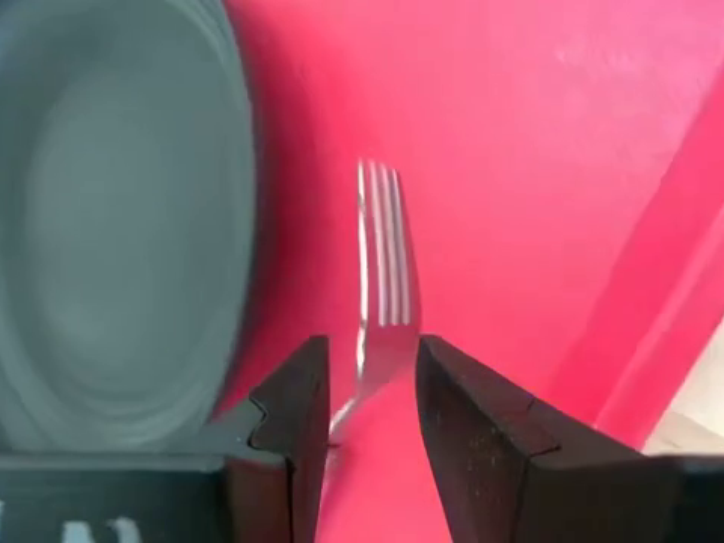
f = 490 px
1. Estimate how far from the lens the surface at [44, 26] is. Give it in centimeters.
23.1
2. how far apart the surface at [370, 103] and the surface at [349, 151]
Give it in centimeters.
1.6
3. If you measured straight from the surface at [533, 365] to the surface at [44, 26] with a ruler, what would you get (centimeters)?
27.0
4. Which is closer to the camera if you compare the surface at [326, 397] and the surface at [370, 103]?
surface at [326, 397]
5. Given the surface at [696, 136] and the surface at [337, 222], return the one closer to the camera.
surface at [696, 136]
